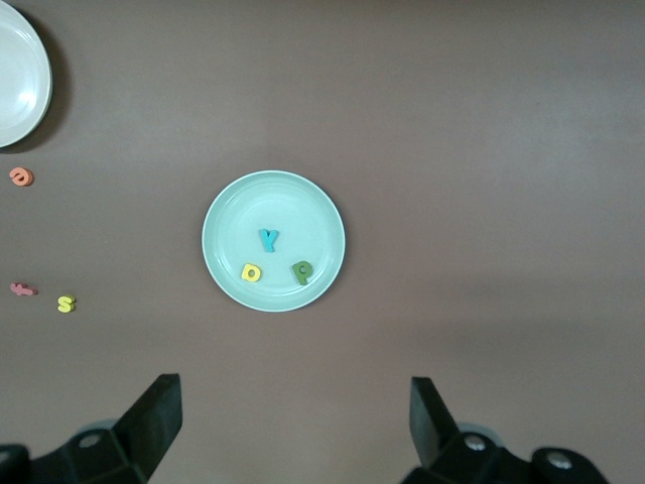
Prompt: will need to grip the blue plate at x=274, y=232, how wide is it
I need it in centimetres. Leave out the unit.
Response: 19.8

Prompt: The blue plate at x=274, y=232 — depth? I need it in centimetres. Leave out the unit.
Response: 55.9

